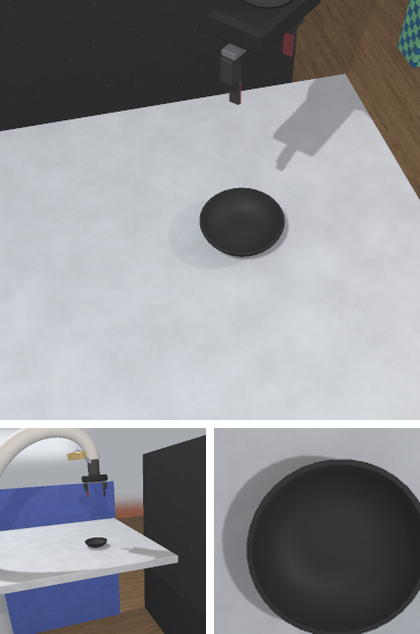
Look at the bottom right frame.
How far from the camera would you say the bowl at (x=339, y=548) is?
around 377 mm

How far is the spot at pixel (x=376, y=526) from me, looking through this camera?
around 375 mm

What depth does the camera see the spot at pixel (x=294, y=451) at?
around 365 mm

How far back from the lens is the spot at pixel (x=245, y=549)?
around 379 mm

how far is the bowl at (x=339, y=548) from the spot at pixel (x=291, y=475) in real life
around 60 mm

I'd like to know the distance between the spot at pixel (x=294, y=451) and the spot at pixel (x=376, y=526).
around 65 mm

